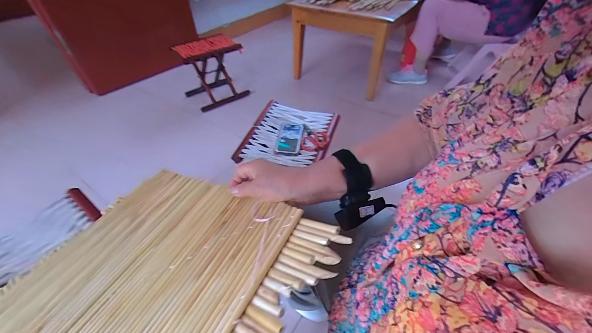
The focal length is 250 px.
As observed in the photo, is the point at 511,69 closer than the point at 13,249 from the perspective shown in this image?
Yes

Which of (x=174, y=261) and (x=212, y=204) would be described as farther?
(x=212, y=204)

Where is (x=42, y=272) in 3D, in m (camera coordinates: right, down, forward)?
(-0.442, 0.185, 0.445)

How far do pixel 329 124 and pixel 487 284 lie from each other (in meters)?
0.77

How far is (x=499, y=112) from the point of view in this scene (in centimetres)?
21.0

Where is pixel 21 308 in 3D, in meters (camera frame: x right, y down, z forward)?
(-0.422, 0.218, 0.391)

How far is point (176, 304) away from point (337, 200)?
0.782 ft

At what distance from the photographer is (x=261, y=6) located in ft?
7.59

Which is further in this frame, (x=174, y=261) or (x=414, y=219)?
(x=174, y=261)

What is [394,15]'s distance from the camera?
132.4 cm

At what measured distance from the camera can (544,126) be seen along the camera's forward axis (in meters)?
0.16

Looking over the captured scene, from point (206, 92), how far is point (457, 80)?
1548 millimetres

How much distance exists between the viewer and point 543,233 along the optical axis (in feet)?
0.48

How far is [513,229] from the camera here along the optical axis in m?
0.14

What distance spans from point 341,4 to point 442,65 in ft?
3.12

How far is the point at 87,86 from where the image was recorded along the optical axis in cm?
175.5

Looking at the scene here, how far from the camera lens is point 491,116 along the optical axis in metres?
0.22

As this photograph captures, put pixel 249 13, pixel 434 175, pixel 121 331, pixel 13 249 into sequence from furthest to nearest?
pixel 249 13 → pixel 13 249 → pixel 121 331 → pixel 434 175

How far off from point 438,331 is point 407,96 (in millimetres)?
1913

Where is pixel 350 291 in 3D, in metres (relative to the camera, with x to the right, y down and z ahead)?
(0.063, 0.145, 0.294)

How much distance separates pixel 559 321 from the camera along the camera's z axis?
0.365 feet

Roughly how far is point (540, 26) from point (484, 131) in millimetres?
88

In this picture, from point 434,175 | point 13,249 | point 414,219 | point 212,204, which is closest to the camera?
point 414,219
